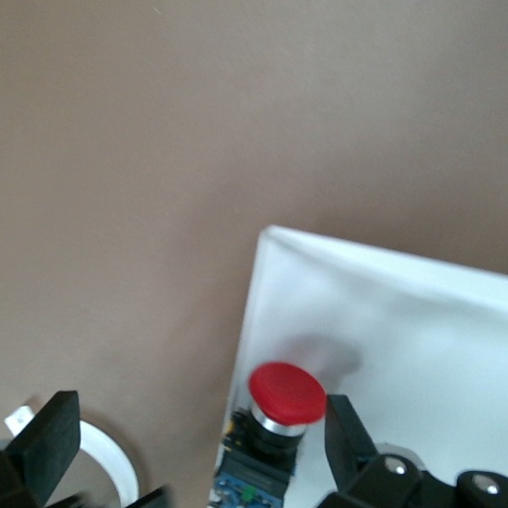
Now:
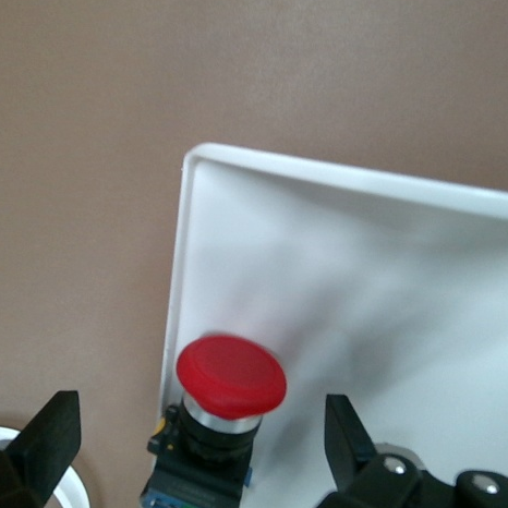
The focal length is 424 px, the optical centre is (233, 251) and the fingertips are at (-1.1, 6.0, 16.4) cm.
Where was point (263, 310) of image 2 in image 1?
[311, 346]
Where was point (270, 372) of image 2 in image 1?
[316, 392]
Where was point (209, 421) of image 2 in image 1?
[271, 426]
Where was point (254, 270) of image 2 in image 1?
[309, 317]
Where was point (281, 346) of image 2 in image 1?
[323, 373]
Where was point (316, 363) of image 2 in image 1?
[349, 387]
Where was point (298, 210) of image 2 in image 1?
[339, 275]
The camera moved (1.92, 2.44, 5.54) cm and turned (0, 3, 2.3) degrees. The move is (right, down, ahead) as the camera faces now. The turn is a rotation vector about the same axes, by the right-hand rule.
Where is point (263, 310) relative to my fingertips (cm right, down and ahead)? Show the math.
Match in image 1: (311, 346)
Lens distortion: small
With the camera's turn undone = (311, 346) rotated by (0, -3, -2.3) degrees = (292, 342)
Disparity in y = 342 − 310 = 32 px
Pixels from centre = 342 − 251 = 91 px
Depth = (focal length × move down − pixels from centre × move ahead) / disparity = (424 × 2.44 − 91 × 5.54) / 32 = (1034.56 − 504.14) / 32 = 530.42 / 32 = 16.6 cm
Right of the camera = (x − centre x) × depth / focal length = (263 − 233) × 16.6 / 424 = 1.2 cm
Down from the camera = (y − centre y) × depth / focal length = (310 − 251) × 16.6 / 424 = 2.3 cm
Offset = (right, down, depth) − fingertips = (1.2, 2.3, 16.6) − (-1.1, 6.0, 16.4) = (2.3, -3.7, 0.2) cm
Between the fingers? no
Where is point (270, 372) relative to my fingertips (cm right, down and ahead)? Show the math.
Match in image 1: (316, 392)
Lens distortion: small
With the camera's turn undone = (316, 392) rotated by (0, -3, -2.3) degrees = (299, 388)
Disparity in x = 299 − 270 = 29 px
Pixels from centre = 299 − 233 = 66 px
Depth = (focal length × move right − pixels from centre × move ahead) / disparity = (424 × 1.92 − 66 × 5.54) / 29 = (814.08 − 365.64) / 29 = 448.44 / 29 = 15.5 cm
Right of the camera = (x − centre x) × depth / focal length = (270 − 233) × 15.5 / 424 = 1.4 cm
Down from the camera = (y − centre y) × depth / focal length = (372 − 251) × 15.5 / 424 = 4.4 cm
Offset = (right, down, depth) − fingertips = (1.4, 4.4, 15.5) − (-1.1, 6.0, 16.4) = (2.5, -1.6, -0.9) cm
Between the fingers? maybe
